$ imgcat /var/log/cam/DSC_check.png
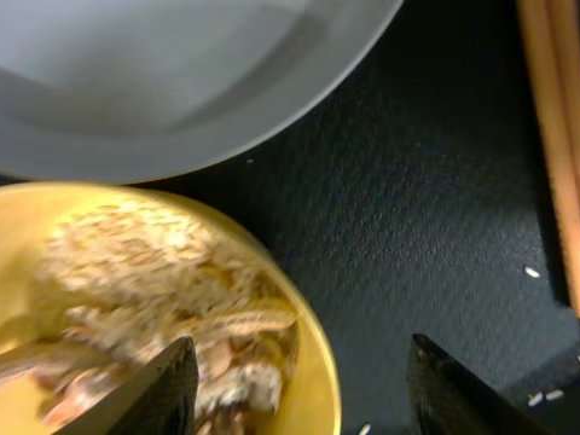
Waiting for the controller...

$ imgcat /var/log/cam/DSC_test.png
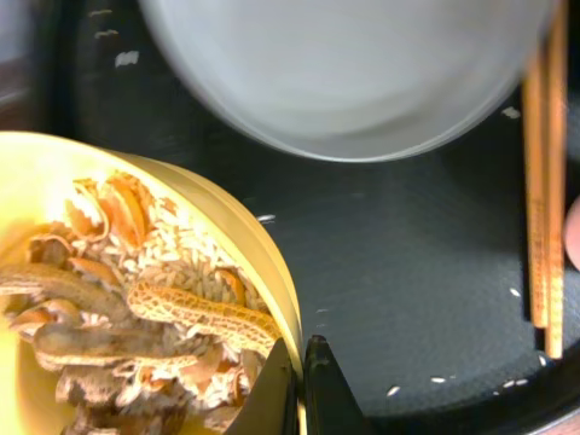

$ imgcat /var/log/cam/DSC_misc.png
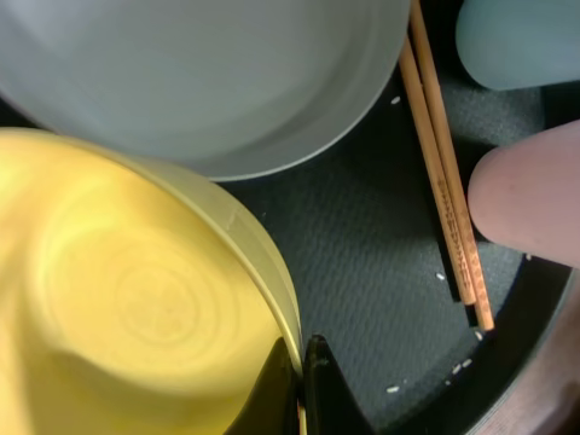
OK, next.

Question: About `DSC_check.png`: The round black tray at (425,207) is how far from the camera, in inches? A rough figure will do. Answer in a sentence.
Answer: The z-distance from the camera to the round black tray at (425,207) is 5in.

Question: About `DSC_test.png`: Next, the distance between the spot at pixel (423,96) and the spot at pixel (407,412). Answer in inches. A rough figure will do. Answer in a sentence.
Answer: The real-world distance between the spot at pixel (423,96) and the spot at pixel (407,412) is approximately 7in.

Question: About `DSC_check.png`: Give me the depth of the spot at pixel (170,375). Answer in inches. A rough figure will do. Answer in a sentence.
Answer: The spot at pixel (170,375) is at a depth of 3in.

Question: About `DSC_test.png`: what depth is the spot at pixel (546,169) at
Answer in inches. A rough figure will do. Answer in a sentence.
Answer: The camera depth at the spot at pixel (546,169) is 8in.

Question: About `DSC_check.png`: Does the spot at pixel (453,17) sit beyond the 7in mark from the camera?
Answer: no

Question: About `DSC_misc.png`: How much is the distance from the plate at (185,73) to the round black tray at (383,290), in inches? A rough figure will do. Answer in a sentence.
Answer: Taking depth into account, the plate at (185,73) and the round black tray at (383,290) are 6in apart.

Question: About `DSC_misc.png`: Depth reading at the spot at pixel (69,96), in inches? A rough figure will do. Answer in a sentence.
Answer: The camera sees the spot at pixel (69,96) at a depth of 6in.

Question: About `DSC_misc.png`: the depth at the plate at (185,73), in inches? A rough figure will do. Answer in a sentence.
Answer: The distance from the camera to the plate at (185,73) is 7in.

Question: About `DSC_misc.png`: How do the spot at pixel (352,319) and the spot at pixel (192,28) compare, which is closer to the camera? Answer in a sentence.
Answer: In the comparison between the spot at pixel (352,319) and the spot at pixel (192,28), the closer to the camera is the spot at pixel (192,28).

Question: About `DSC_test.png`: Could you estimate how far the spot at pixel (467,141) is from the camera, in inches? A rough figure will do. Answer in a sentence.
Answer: The distance between the lens and the spot at pixel (467,141) is 8in.

